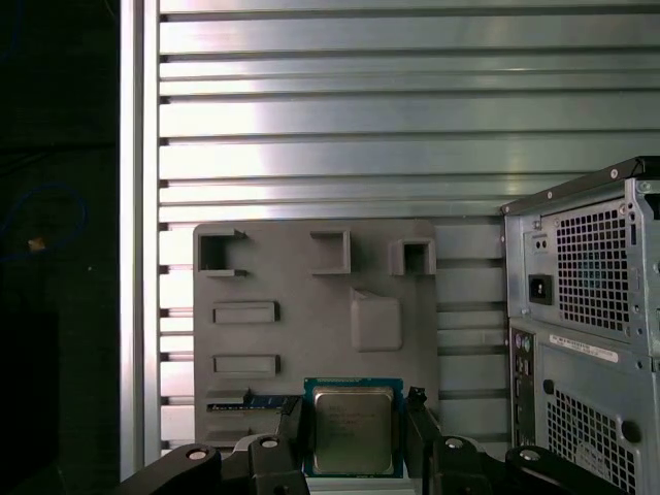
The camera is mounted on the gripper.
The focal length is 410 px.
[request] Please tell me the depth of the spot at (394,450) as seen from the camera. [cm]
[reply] 15.0 centimetres
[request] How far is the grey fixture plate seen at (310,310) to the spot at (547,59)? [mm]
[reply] 324 millimetres
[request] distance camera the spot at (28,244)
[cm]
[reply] 123.4 centimetres
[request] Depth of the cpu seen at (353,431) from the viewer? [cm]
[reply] 14.9 centimetres
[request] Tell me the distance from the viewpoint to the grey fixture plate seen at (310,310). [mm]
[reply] 368 millimetres
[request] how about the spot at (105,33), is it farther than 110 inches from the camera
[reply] no
